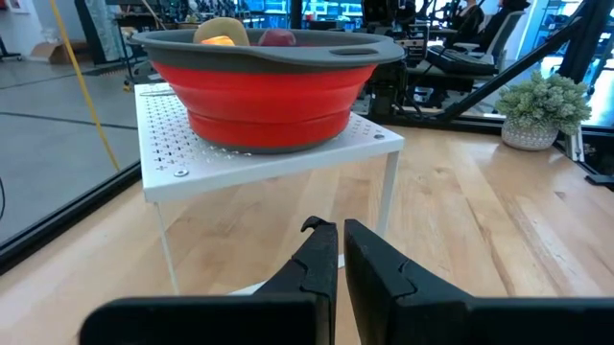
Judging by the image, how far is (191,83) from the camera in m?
0.196

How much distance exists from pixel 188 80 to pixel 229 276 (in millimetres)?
197

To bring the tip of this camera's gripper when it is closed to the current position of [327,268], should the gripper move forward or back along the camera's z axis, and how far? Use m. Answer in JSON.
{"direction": "back", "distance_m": 0.040}

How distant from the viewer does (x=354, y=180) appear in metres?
0.489

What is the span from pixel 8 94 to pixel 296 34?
541.8 cm

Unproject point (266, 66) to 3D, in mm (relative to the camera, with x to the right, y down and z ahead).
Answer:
(-24, -61, 173)

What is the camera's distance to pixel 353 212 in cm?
41.4

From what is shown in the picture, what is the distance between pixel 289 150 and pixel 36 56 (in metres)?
7.274

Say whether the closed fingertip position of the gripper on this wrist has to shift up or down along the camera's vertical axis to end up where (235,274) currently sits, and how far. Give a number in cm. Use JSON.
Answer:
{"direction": "down", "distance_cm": 8.0}

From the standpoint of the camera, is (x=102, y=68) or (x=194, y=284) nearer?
(x=194, y=284)

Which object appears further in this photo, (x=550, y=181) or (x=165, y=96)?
(x=550, y=181)

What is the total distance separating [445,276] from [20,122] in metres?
4.227

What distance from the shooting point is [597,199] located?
455mm

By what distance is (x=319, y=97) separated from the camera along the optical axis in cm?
20.2

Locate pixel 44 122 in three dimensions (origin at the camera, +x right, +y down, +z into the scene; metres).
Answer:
(-2.722, -0.549, 3.152)

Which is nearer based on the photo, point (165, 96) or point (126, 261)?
point (126, 261)

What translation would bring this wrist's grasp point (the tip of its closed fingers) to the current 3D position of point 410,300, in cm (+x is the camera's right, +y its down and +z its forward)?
(0.8, 0.3, -5.4)

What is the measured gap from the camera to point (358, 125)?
31.0 cm

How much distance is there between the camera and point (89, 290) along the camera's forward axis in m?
0.290

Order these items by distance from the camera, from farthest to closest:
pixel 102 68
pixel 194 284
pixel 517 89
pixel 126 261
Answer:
pixel 102 68 > pixel 517 89 > pixel 126 261 > pixel 194 284

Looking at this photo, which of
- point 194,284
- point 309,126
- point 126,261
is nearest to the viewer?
point 309,126

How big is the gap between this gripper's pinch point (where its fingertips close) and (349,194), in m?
0.347

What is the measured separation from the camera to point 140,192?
17.40 inches

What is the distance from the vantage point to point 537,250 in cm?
35.2

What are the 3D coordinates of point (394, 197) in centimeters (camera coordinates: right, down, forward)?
(12.3, 3.2, 44.6)

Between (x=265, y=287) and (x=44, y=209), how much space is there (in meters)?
2.407

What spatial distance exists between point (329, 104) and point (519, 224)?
33.5 centimetres
